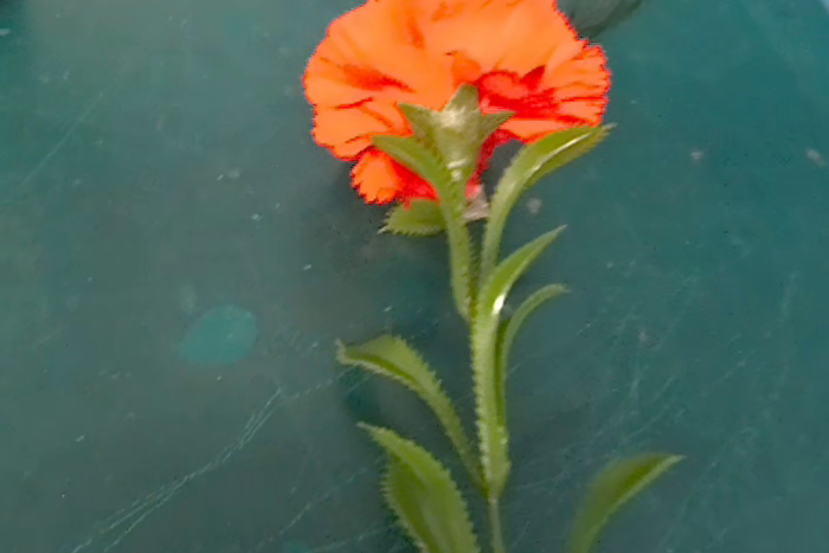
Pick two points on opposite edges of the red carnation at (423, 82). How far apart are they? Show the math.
Real span: about 6.9 cm
Edges: (313, 132), (567, 19)
Span in pixels = sqrt((567 - 313)^2 + (132 - 19)^2) = 278 px
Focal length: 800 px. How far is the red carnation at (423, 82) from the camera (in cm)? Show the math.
Depth = focal length * real span / span in pixels = 800 * 6.9 / 278 = 19.9 cm
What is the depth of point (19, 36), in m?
0.26
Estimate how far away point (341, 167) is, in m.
0.24
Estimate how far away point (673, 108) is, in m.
0.27
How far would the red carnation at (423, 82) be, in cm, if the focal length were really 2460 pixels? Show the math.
Depth = focal length * real span / span in pixels = 2460 * 6.9 / 278 = 61.1 cm
